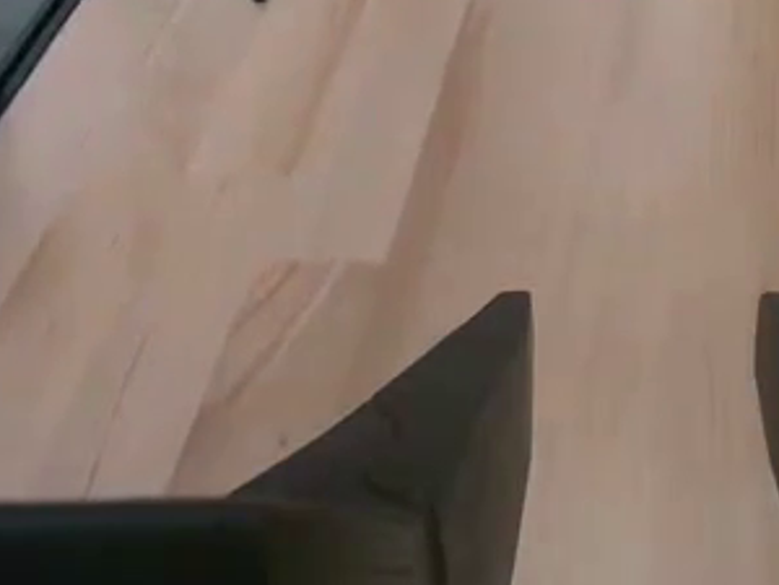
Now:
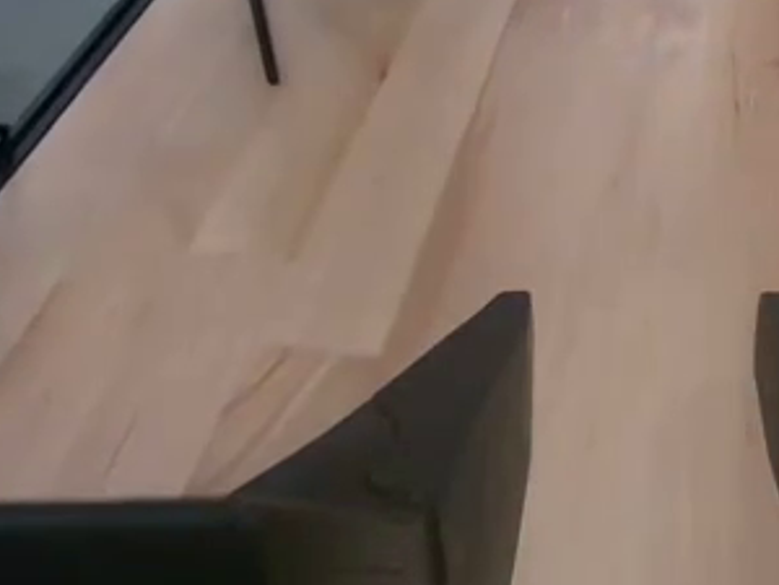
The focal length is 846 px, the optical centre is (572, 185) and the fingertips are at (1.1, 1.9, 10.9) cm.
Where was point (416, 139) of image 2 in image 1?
[408, 46]
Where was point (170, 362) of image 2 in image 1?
[175, 284]
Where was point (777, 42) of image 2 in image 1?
out of view
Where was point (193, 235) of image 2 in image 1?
[188, 157]
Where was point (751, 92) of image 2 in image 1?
out of view
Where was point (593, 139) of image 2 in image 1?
[590, 33]
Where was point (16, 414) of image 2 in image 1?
[28, 344]
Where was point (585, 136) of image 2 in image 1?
[582, 31]
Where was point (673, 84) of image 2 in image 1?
out of view
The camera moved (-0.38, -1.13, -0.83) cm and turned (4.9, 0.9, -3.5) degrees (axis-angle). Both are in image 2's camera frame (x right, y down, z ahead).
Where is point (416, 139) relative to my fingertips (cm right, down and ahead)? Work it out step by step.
Same point in image 1: (408, 46)
Lens distortion: small
Without the rotation = (408, 46) rotated by (-4.9, -0.9, 3.5) degrees = (403, 109)
Shift in y = 109 - 139 = -30 px
Pixels from centre = 109 - 185 = -76 px
Depth = (focal length · move down - pixels from centre · move ahead) / shift = (846 · (-1.13) - (-76) · (-0.83)) / (-30) = (-955.98 - 63.08) / (-30) = -1019.06 / (-30) = 34.0 cm
Right of the camera = (x - centre x) · depth / focal length = (416 - 572) · 34.0 / 846 = -6.3 cm
Down from the camera = (y - centre y) · depth / focal length = (139 - 185) · 34.0 / 846 = -1.8 cm
From the fingertips = (right, down, depth) - fingertips = (-6.3, -1.8, 34.0) - (1.1, 1.9, 10.9) = (-7.4, -3.7, 23.1) cm
Is that point where the fingertips would close? no
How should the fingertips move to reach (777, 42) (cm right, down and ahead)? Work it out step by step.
Same point in image 1: out of view, so can't triangulate
Depth by eye ≈ 35.5 cm
Right of the camera = (x - centre x) · depth / focal length = (777 - 572) · 35.5 / 846 = 8.6 cm
Down from the camera = (y - centre y) · depth / focal length = (42 - 185) · 35.5 / 846 = -6.0 cm
From the fingertips = (right, down, depth) - fingertips = (8.6, -6.0, 35.5) - (1.1, 1.9, 10.9) = (7.5, -7.9, 24.6) cm
Is that point where the fingertips would close? no
